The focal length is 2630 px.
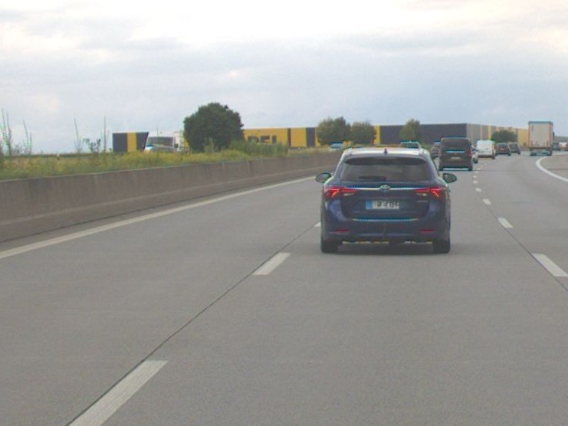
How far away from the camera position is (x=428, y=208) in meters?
33.3

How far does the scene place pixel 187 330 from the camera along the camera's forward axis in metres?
21.2

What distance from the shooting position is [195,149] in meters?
75.3

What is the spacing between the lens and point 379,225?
33.4 metres

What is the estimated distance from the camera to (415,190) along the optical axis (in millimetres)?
33456
